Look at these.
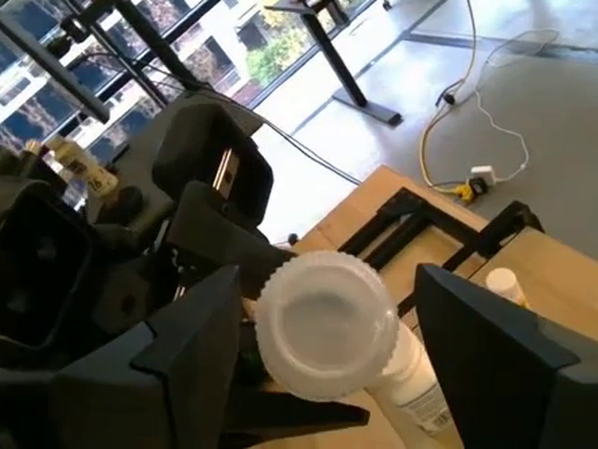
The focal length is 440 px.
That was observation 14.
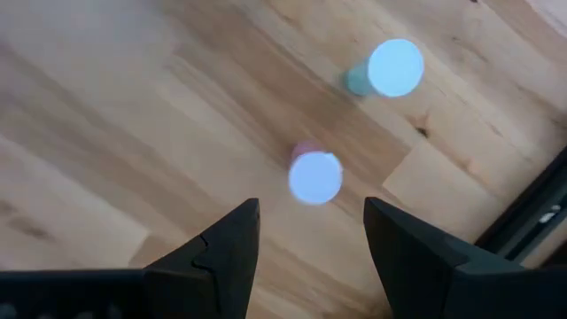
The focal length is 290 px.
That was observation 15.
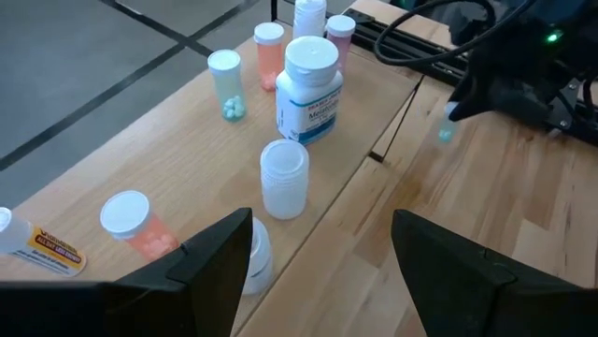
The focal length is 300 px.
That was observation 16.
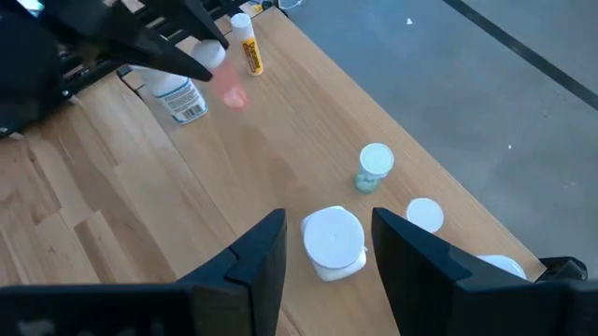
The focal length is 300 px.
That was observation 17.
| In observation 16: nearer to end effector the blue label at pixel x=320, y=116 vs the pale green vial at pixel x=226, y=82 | The blue label |
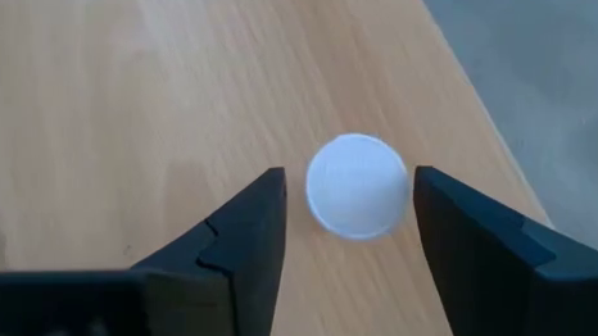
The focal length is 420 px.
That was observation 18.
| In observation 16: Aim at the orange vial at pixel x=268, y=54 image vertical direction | Up |
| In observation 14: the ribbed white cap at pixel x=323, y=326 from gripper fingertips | 0.014 m |
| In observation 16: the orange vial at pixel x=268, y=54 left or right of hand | Left |
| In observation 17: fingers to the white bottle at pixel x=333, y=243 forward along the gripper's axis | 0.069 m |
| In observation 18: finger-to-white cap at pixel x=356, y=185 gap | 0.007 m |
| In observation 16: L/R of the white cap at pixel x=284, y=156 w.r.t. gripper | Left |
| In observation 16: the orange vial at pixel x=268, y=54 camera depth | 0.281 m |
